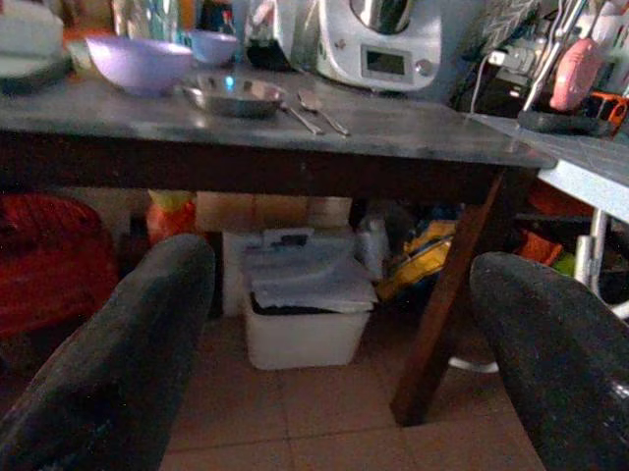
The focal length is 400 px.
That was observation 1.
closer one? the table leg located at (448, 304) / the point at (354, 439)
the table leg located at (448, 304)
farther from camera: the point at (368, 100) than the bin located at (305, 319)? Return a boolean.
false
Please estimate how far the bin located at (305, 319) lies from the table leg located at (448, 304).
379 mm
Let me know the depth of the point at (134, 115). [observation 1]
501 mm
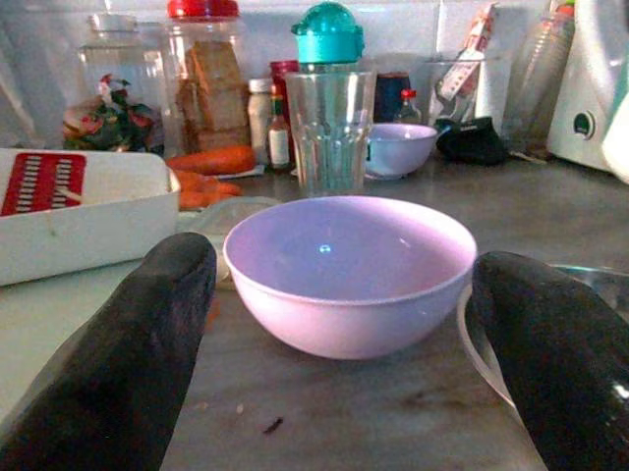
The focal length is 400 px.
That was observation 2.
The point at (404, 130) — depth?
607 mm
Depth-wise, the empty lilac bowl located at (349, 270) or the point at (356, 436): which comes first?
the point at (356, 436)
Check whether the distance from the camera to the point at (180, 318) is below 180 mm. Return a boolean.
true
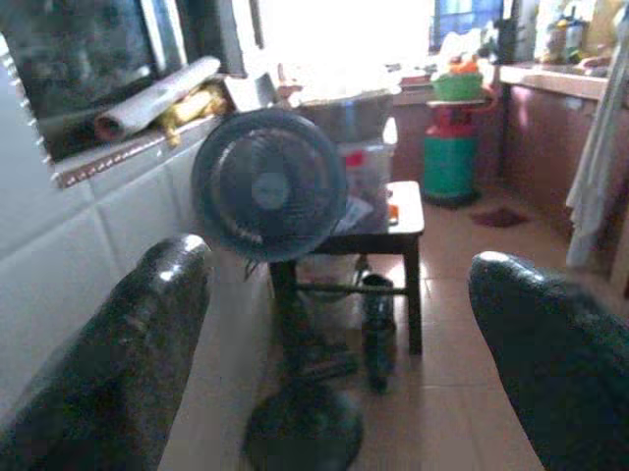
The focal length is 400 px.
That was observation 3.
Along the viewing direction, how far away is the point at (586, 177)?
1329 mm
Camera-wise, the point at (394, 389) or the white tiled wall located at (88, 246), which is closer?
the white tiled wall located at (88, 246)
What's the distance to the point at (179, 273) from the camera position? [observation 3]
81 mm
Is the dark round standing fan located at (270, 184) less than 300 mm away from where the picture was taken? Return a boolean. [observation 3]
false
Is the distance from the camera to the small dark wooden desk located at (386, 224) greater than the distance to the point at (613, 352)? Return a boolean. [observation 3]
true
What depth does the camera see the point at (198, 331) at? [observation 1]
90 mm
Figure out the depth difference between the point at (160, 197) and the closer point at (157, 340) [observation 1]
991 mm
